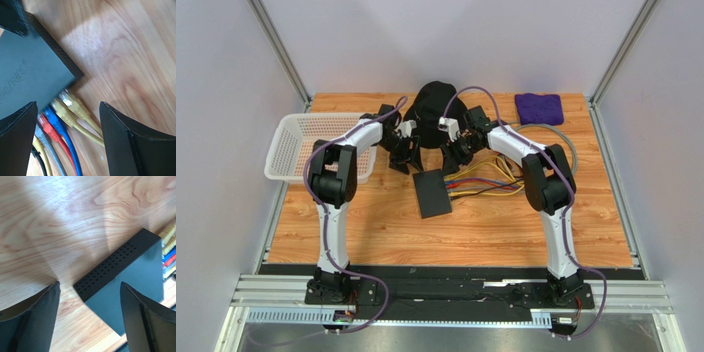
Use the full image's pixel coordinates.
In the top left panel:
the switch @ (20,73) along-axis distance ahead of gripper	1.8 in
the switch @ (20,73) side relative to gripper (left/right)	left
